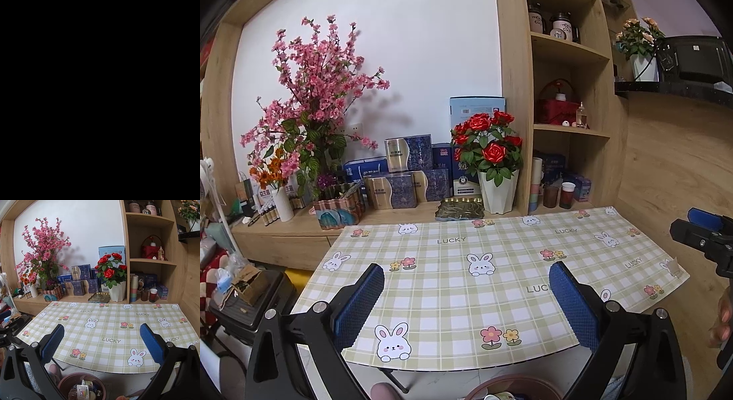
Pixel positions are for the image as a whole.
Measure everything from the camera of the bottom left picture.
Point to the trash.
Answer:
(84, 389)

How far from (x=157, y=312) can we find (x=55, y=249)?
4.451 feet

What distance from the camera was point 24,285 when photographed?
139.3 centimetres

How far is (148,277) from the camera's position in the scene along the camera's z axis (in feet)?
3.004

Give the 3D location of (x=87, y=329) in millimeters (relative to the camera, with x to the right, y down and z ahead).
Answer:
(-76, 177, 545)

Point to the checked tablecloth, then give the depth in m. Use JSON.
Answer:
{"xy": [111, 327], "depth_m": 0.542}

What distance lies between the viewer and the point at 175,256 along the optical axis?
0.539 meters

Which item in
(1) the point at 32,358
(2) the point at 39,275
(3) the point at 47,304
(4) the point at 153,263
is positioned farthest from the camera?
(2) the point at 39,275

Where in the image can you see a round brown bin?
[70,378]

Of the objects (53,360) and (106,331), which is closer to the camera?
(106,331)

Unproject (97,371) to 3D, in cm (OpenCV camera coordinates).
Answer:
(-3.3, 66.6, 69.2)

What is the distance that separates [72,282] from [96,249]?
46.3 centimetres

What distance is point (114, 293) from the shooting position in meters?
0.818

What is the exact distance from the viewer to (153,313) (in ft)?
1.999

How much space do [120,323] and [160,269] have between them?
0.805 m

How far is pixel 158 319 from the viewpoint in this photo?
539 mm

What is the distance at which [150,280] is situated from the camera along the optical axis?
923 mm

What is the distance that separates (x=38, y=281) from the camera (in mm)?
1276

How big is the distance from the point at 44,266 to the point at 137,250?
1.106m

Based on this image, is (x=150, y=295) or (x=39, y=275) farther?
(x=39, y=275)
